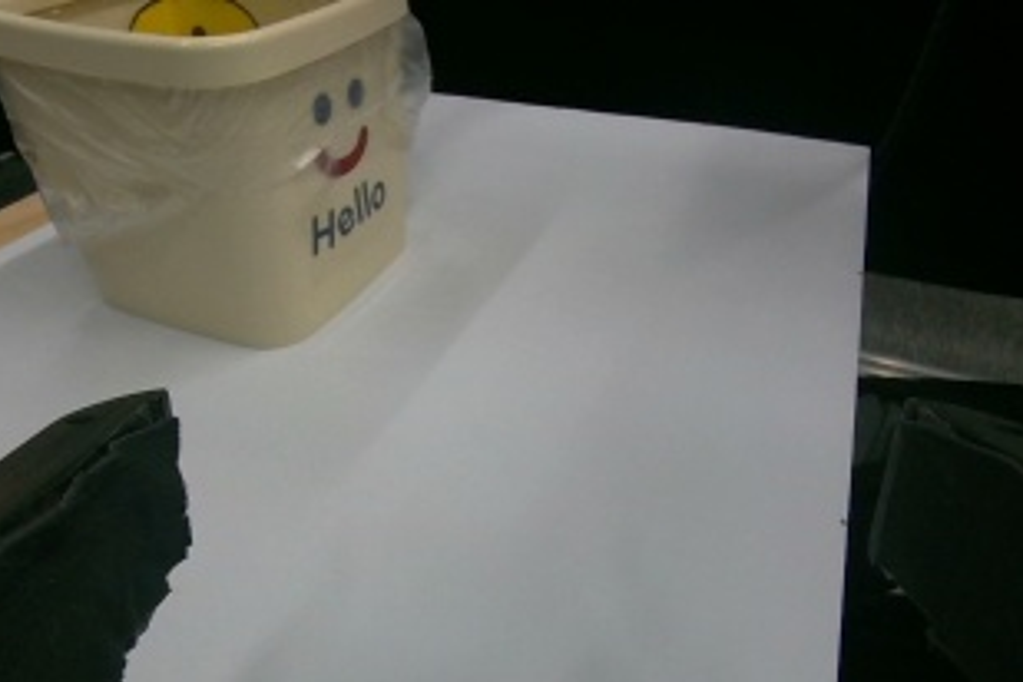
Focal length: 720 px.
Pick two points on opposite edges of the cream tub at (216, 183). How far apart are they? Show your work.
Actual size ≈ 18.5 cm
Opposite edges: (34, 173), (405, 173)
Size in pixels = 405 - 34 = 371 px
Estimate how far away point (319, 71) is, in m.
0.314
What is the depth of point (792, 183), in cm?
51.1
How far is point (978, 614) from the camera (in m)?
0.076
